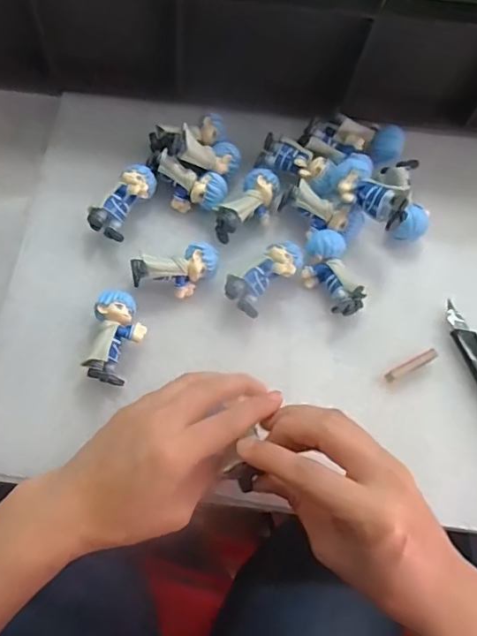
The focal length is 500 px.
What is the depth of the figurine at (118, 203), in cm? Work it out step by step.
Endpoints: (143, 164), (98, 232)
Physical span ≈ 6.1 cm
Span in the image = sqrt((143 - 98)^2 + (232 - 164)^2) = 82 px
Distance from the camera = focal length * physical span / span in the image = 500 * 6.1 / 82 = 37.2 cm
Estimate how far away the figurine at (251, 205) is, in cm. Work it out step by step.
Endpoints: (277, 176), (219, 241)
Physical span ≈ 6.6 cm
Span in the image = sqrt((277 - 219)^2 + (241 - 176)^2) = 87 px
Distance from the camera = focal length * physical span / span in the image = 500 * 6.6 / 87 = 37.9 cm
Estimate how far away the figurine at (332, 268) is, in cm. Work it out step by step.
Endpoints: (313, 229), (347, 315)
Physical span ≈ 6.7 cm
Span in the image = sqrt((347 - 313)^2 + (315 - 229)^2) = 92 px
Distance from the camera = focal length * physical span / span in the image = 500 * 6.7 / 92 = 36.4 cm
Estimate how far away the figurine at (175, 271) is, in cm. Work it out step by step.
Endpoints: (132, 282), (218, 263)
Physical span ≈ 6.2 cm
Span in the image = sqrt((218 - 132)^2 + (282 - 263)^2) = 88 px
Distance from the camera = focal length * physical span / span in the image = 500 * 6.2 / 88 = 35.2 cm
